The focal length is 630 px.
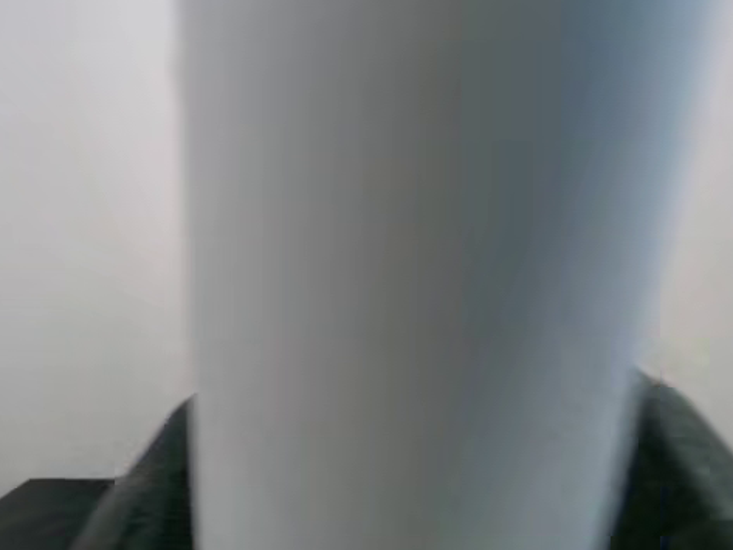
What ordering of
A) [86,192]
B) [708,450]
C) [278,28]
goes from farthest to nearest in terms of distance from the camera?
1. [86,192]
2. [278,28]
3. [708,450]

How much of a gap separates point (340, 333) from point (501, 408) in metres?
0.02

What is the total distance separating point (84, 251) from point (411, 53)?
32.09 inches

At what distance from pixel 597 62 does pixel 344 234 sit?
0.04 m

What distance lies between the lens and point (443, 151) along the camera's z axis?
70mm

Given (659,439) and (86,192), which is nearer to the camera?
(659,439)

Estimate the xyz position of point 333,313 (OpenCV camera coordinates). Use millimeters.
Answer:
(-4, 5, 73)

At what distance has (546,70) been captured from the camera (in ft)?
0.24

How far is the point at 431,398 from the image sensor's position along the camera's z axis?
0.07m

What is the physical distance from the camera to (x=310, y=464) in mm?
72

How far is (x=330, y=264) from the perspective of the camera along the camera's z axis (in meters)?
0.07

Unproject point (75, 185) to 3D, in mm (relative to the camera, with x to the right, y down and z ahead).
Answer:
(-364, -112, 791)

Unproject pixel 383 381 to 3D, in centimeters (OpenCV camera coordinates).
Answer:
(0.2, 1.2, 7.0)

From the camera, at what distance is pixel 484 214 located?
7.0 cm

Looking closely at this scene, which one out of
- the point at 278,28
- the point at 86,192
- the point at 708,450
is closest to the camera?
the point at 708,450

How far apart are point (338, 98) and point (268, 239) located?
19mm

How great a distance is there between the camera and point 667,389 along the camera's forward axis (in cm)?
8.0

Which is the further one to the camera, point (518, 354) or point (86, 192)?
point (86, 192)

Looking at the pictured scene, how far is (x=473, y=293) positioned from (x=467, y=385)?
1.0 cm

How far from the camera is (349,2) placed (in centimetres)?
7.5

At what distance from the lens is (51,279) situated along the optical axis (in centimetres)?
81.1

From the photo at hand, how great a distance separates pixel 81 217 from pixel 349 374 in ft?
2.66

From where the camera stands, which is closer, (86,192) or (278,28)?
(278,28)
